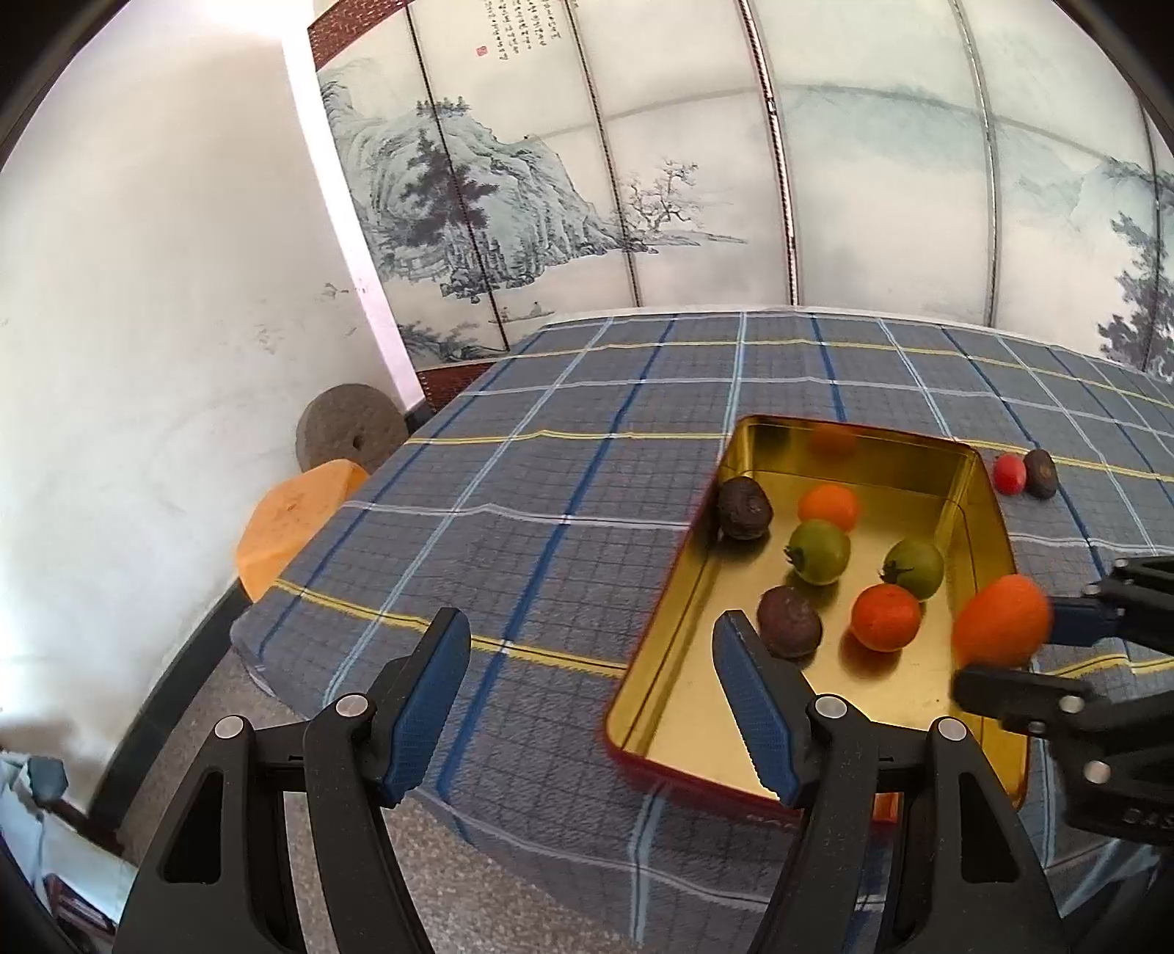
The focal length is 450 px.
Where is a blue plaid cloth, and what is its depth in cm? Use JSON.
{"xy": [540, 508], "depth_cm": 34.2}
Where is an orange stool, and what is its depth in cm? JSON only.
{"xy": [287, 518], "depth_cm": 74.0}
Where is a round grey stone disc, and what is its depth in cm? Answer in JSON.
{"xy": [352, 422], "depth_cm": 147.3}
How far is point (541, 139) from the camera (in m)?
0.958
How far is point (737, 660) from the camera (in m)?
0.096
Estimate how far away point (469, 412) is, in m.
0.512
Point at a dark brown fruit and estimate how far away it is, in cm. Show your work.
Pixel: (743, 508)
Edges: (740, 476), (749, 539)
Size in pixels = sqrt((749 - 740)^2 + (539 - 476)^2) = 64 px
Physical size: about 3.9 cm
Distance = focal length * physical size / size in pixels = 450 * 3.9 / 64 = 27.4 cm
